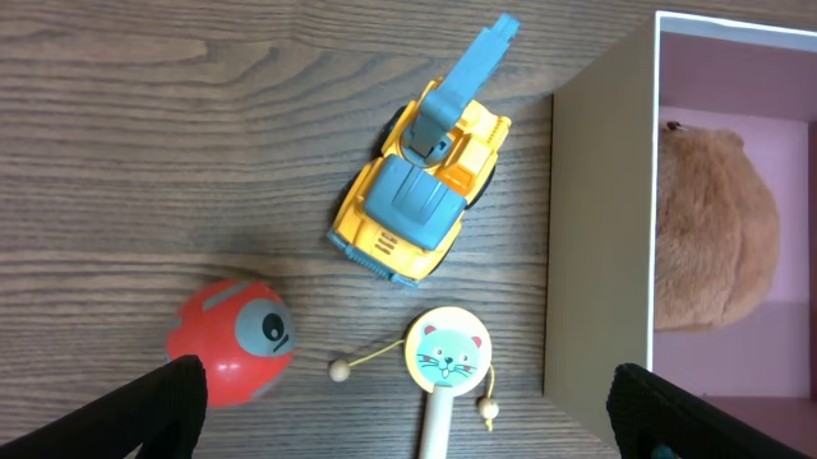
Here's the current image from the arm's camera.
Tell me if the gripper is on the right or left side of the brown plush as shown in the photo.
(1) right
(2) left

2

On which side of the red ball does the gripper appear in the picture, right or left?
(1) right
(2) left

1

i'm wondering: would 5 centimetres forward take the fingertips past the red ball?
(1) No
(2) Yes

1

